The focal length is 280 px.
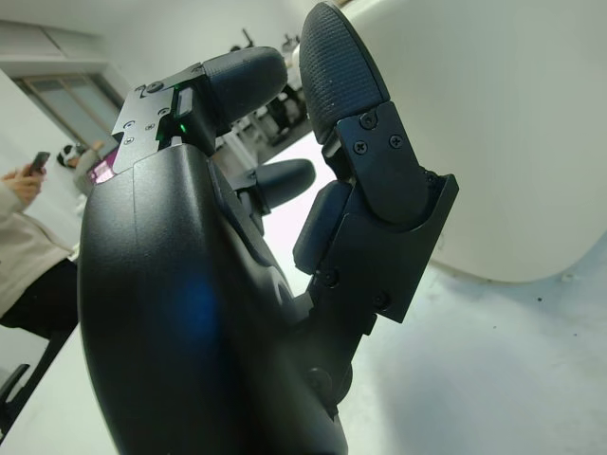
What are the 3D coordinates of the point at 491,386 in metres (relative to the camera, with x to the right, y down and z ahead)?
(0.064, 0.054, 0.091)

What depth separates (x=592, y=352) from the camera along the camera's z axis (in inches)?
3.20

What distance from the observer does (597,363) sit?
3.09 inches

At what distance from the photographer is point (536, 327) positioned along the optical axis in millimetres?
96

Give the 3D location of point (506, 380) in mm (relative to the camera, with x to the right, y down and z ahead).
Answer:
(68, 52, 89)

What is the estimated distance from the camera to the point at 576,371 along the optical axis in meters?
0.081

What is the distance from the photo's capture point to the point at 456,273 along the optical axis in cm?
13.1

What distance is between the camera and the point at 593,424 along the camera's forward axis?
0.228 ft

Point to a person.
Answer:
[27,246]

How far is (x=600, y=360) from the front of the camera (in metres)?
0.078

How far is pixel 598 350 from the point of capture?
8.1 centimetres
